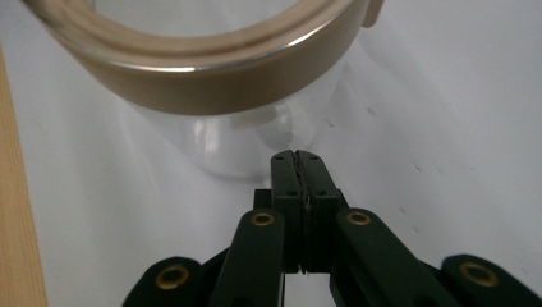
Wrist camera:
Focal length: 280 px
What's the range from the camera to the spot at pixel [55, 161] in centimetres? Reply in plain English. Approximately 14.1 cm.
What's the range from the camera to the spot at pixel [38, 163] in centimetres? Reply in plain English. Approximately 14.1 cm.
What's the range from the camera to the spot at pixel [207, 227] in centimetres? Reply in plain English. Approximately 13.0 cm.
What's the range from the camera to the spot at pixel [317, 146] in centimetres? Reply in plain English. Approximately 14.0 cm.
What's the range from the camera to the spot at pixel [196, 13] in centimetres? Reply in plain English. Approximately 17.0 cm.
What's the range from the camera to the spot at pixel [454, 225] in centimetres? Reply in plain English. Approximately 12.7 cm.
